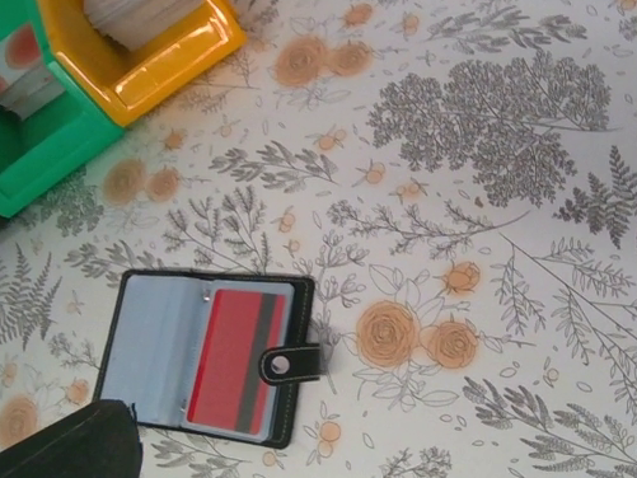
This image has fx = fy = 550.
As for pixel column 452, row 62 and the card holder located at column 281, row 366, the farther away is pixel column 452, row 62.
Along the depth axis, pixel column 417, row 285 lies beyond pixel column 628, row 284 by 5.2 centimeters.
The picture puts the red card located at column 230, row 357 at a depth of 35.4 centimeters.
